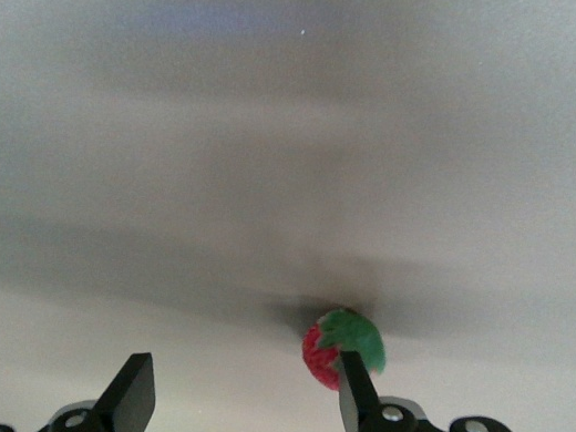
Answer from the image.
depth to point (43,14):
141 mm
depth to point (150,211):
174 mm
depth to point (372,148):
146 mm
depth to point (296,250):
172 mm
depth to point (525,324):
171 mm
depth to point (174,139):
156 mm
